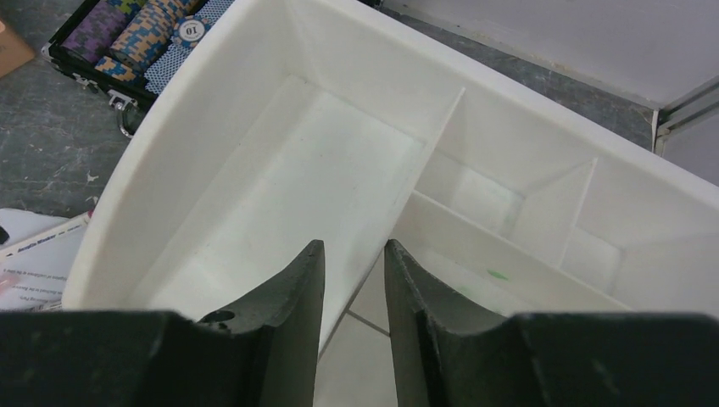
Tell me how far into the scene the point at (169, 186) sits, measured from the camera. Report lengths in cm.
15.2 centimeters.
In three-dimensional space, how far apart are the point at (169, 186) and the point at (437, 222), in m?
Straight line: 0.120 meters.
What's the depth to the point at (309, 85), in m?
Somewhere near 0.203 meters.
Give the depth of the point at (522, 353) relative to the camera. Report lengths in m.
0.033 meters, roughly.
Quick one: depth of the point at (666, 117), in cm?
49.7 centimeters.
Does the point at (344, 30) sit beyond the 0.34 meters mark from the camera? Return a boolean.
False
